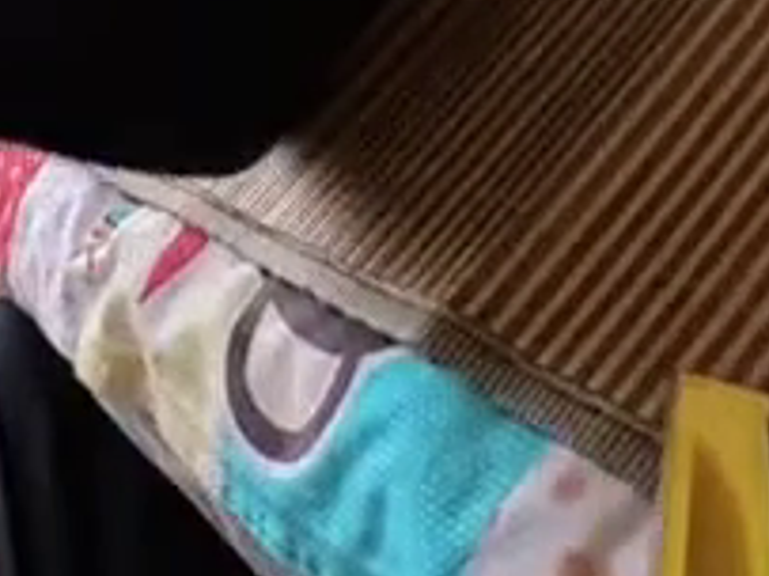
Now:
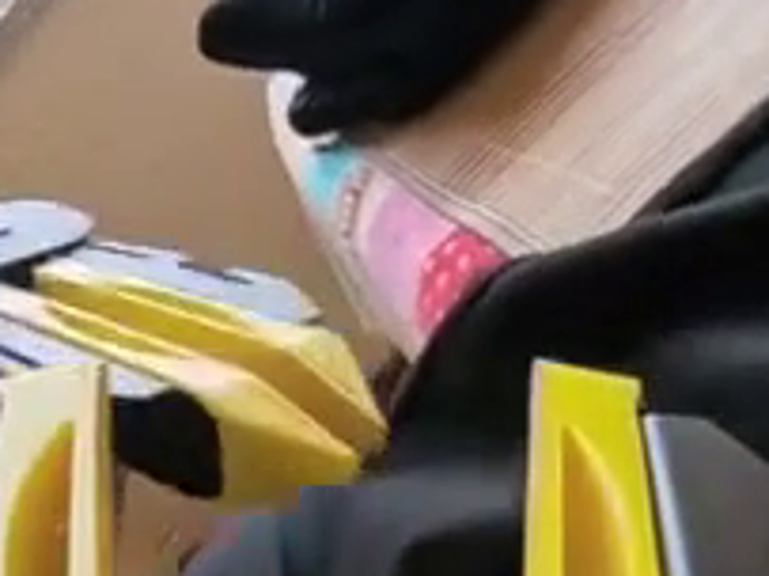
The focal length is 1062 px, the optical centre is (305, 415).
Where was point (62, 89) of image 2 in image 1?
out of view
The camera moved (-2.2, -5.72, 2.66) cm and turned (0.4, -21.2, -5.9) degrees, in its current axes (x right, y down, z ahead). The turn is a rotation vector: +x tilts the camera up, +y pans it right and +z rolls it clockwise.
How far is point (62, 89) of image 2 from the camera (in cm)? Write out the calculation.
Match in image 1: out of view, so can't triangulate
Depth by eye: about 156.8 cm
